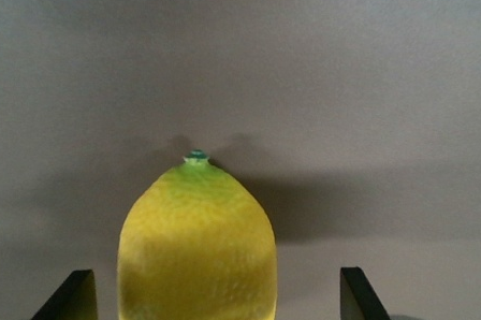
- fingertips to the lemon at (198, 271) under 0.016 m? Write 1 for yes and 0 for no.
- 0
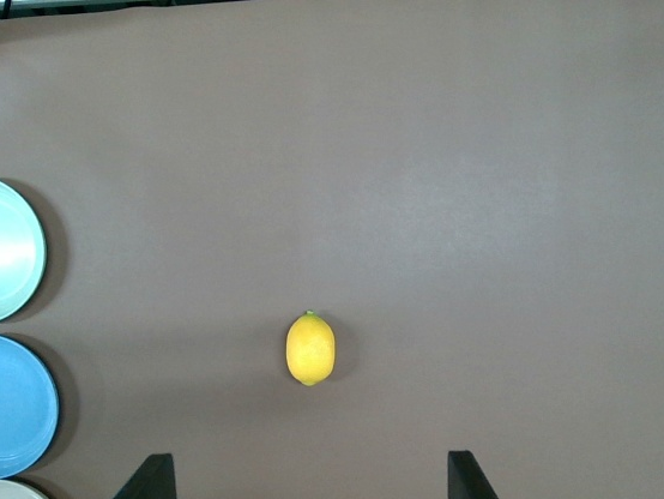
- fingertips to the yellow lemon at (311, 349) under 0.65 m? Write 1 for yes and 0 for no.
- 1
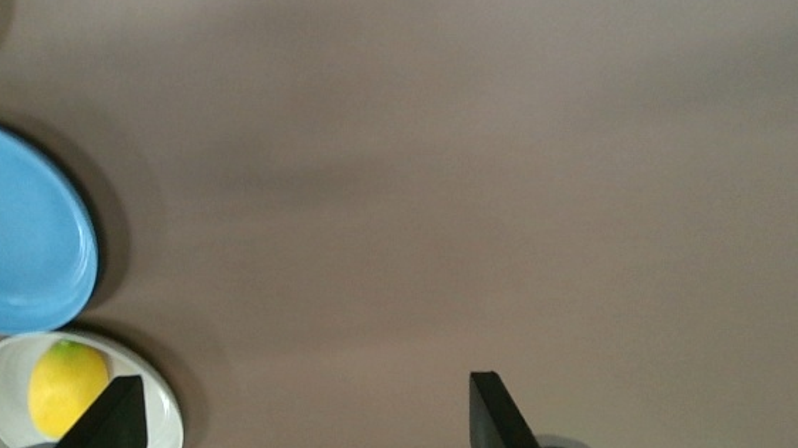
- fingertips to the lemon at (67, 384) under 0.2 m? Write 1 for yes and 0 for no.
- 0
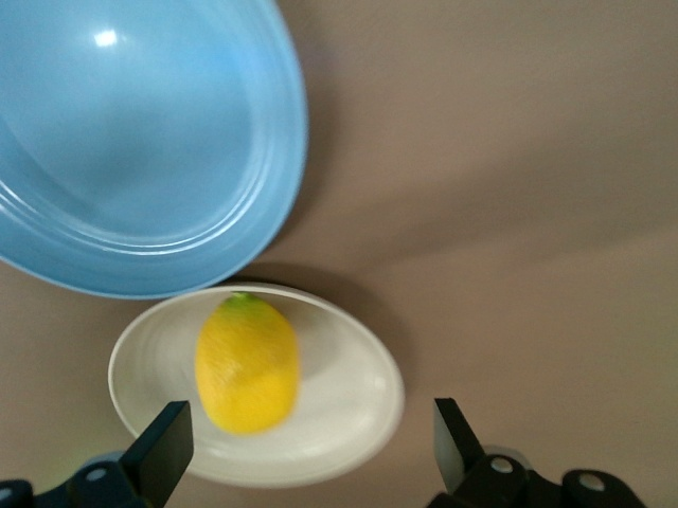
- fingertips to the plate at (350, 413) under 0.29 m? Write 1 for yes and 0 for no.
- 1
